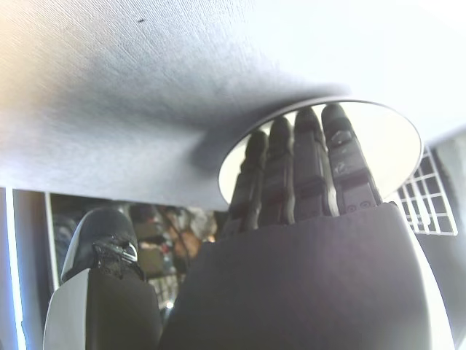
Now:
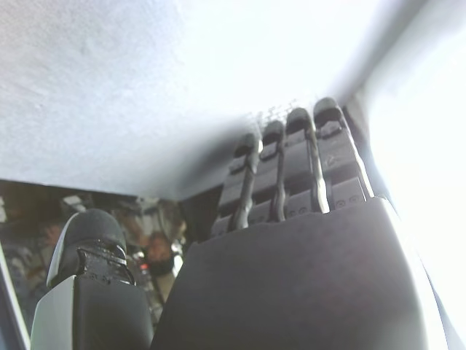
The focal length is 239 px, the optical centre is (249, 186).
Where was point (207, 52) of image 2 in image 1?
[350, 94]
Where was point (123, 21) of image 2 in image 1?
[281, 53]
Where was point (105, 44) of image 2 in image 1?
[242, 78]
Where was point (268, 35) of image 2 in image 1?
[431, 79]
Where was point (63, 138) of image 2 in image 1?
[147, 164]
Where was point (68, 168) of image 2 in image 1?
[139, 187]
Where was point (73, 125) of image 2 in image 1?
[162, 154]
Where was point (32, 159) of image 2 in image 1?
[107, 178]
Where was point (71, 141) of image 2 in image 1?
[154, 166]
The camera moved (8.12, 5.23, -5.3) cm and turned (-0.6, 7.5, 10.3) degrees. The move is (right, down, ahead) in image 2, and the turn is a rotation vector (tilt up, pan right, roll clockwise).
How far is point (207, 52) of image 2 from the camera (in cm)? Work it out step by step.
Match in image 1: (350, 94)
Lens distortion: small
Without the rotation = (350, 94) rotated by (0.6, -7.5, -10.3) degrees = (298, 82)
Shift in x = 298 - 207 = 91 px
Pixels from centre = 298 - 249 = 49 px
Depth = (focal length × move right - pixels from centre × move ahead) / shift = (239 × 8.12 - 49 × (-5.3)) / 91 = (1940.68 - (-259.7)) / 91 = 2200.38 / 91 = 24.2 cm
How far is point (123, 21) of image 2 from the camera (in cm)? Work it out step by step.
Match in image 1: (281, 53)
Lens distortion: small
Without the rotation = (281, 53) rotated by (0.6, -7.5, -10.3) degrees = (225, 49)
Shift in x = 225 - 123 = 102 px
Pixels from centre = 225 - 249 = -24 px
Depth = (focal length × move right - pixels from centre × move ahead) / shift = (239 × 8.12 - (-24) × (-5.3)) / 102 = (1940.68 - 127.2) / 102 = 1813.48 / 102 = 17.8 cm
